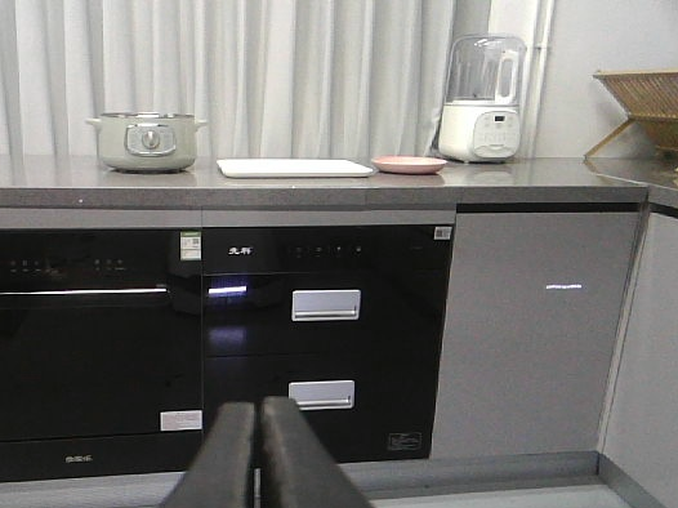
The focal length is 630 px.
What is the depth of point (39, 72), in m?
1.87
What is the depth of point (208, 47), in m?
1.89
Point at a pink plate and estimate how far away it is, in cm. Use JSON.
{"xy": [409, 163], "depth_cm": 165.3}
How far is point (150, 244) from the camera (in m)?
1.41
